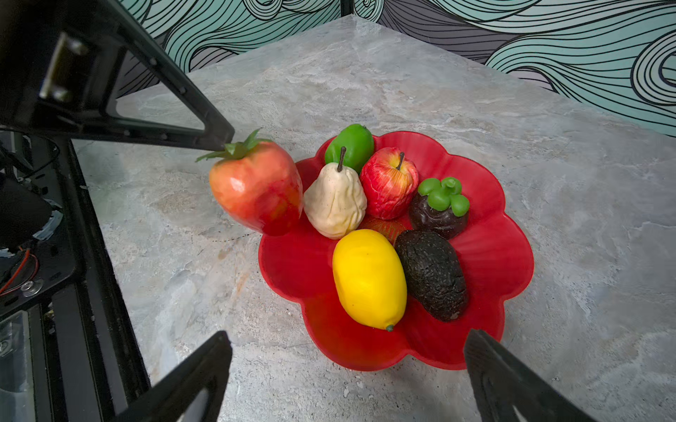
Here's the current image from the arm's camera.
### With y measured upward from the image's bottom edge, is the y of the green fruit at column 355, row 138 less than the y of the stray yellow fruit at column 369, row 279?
no

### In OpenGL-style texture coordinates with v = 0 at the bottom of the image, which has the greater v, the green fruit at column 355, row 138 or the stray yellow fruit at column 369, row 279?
the green fruit

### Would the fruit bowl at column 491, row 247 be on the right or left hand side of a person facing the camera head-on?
left

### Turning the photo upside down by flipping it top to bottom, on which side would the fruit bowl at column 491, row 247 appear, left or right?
right

